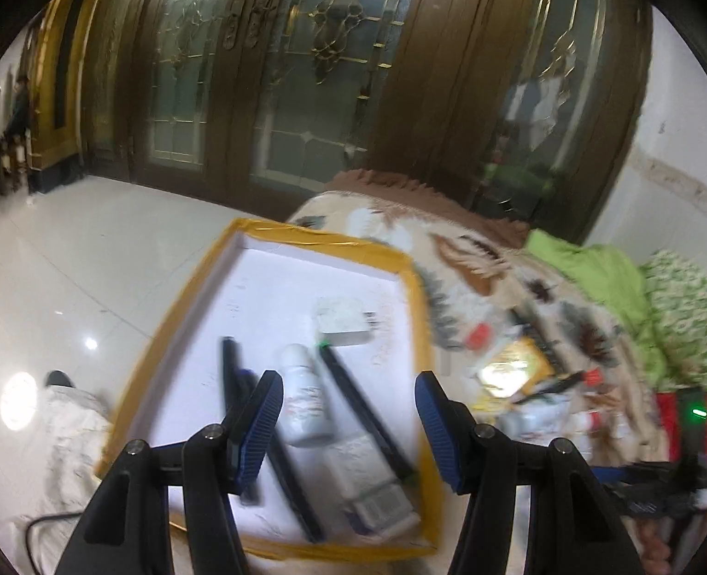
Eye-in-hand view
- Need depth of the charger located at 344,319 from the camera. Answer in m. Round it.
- I'd estimate 0.27 m.
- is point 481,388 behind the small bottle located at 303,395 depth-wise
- Yes.
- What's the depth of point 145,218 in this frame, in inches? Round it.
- Its depth is about 42 in.
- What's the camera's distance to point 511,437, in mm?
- Roughly 212 mm.
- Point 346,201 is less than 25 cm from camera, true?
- No.
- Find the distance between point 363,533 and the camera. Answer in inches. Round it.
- It's about 5 in away.
